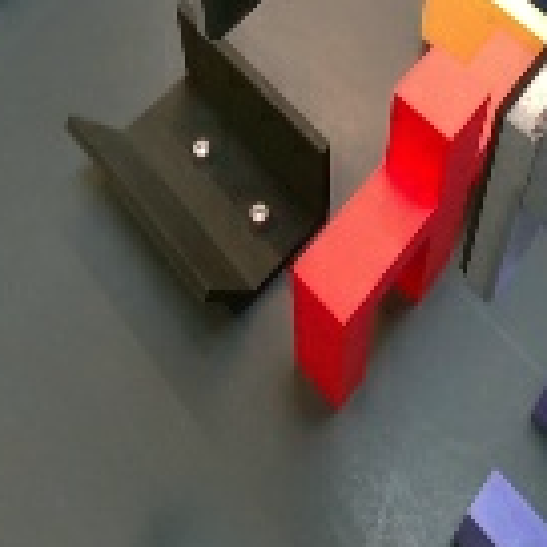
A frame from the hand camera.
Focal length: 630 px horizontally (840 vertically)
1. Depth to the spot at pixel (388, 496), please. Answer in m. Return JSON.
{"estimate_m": 0.292}
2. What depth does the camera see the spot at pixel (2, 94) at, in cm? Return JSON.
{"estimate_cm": 41.1}
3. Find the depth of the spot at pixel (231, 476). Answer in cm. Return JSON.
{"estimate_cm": 30.0}
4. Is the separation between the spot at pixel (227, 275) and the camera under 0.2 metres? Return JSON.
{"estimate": false}
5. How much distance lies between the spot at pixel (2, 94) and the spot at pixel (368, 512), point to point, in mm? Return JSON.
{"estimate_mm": 301}
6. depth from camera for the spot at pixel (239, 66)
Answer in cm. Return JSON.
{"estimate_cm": 34.2}
